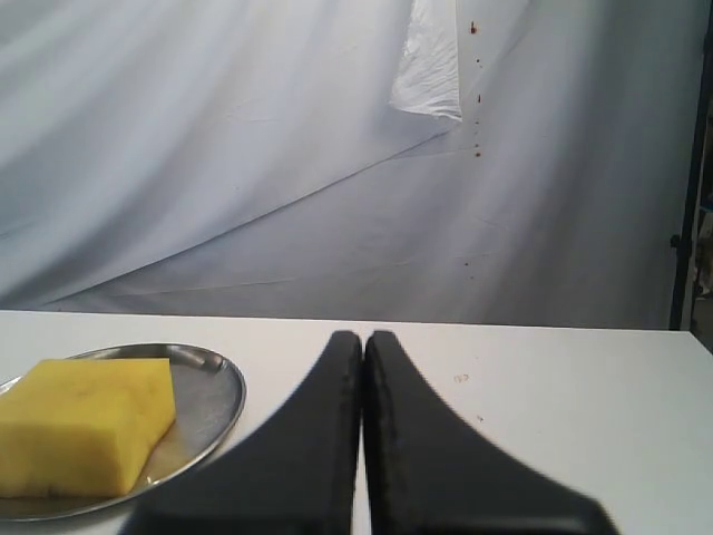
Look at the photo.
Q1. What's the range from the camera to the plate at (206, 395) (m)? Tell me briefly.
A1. The plate at (206, 395) appears at a camera distance of 0.558 metres.

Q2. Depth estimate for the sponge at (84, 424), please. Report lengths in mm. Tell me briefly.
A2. The estimated depth of the sponge at (84, 424) from the camera is 417 millimetres.

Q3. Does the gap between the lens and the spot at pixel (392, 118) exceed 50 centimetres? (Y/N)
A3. Y

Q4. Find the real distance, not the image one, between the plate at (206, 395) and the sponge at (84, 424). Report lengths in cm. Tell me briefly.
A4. The distance from the plate at (206, 395) to the sponge at (84, 424) is 15.2 centimetres.

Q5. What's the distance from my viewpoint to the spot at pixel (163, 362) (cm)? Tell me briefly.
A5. The distance from the camera to the spot at pixel (163, 362) is 51.1 centimetres.

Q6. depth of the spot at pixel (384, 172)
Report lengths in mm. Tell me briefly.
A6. The spot at pixel (384, 172) sits 1217 millimetres from the camera.

